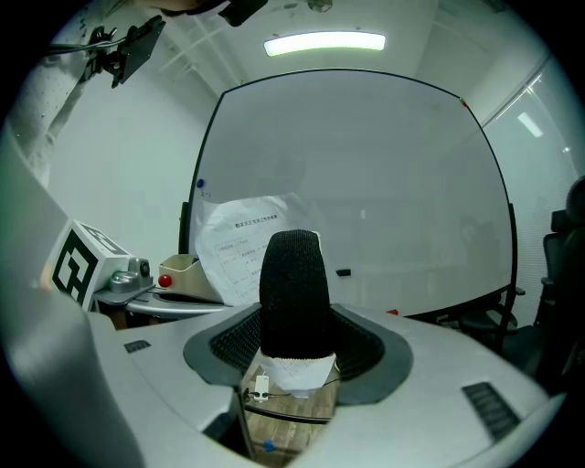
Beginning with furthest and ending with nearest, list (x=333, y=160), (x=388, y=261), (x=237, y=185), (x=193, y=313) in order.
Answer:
(x=237, y=185) > (x=333, y=160) > (x=388, y=261) > (x=193, y=313)

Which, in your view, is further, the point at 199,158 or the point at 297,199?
the point at 199,158

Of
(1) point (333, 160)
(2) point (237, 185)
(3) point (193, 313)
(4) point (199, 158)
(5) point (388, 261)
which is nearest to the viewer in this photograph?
(3) point (193, 313)

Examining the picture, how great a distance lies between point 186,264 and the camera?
1.049 ft

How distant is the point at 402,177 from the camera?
273 millimetres

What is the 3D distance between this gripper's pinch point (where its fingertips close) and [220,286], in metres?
0.078

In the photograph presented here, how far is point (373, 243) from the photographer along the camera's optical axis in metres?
0.274

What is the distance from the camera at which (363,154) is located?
11.59 inches

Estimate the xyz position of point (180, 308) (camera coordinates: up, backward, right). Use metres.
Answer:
(-0.065, -0.092, -0.100)

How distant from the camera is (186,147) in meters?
0.945

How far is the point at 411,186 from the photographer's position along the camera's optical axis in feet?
0.877

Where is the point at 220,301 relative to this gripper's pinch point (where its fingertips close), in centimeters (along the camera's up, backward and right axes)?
(-2.1, -2.8, -7.5)

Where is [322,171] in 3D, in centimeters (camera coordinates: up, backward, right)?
(15.1, -30.8, 6.7)

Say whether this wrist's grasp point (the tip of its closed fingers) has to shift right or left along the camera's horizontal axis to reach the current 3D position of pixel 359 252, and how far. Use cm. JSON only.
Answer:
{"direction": "right", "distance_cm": 14.8}

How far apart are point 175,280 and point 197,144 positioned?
1.335 m

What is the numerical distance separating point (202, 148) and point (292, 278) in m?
0.562

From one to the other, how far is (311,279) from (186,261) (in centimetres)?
37.7

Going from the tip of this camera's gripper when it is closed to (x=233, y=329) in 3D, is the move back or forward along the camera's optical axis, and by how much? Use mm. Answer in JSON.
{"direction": "back", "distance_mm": 40}

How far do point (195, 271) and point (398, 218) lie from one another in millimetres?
485

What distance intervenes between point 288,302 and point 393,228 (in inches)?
11.37

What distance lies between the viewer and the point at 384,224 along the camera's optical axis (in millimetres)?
273

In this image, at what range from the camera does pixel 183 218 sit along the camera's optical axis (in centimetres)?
37.2

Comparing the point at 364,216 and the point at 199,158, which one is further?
the point at 199,158

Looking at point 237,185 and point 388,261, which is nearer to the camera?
point 388,261

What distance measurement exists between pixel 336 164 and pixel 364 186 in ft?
0.275

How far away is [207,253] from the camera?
0.143 metres

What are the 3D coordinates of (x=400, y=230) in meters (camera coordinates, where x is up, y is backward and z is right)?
(0.009, -0.265, 0.240)
